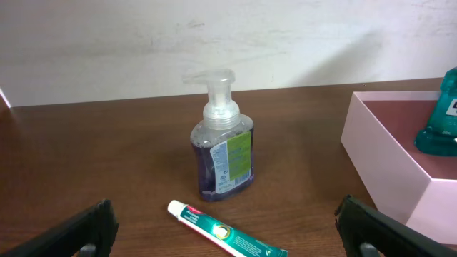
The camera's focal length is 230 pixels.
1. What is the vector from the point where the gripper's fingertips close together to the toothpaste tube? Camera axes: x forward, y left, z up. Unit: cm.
14.5, -0.9, -8.5
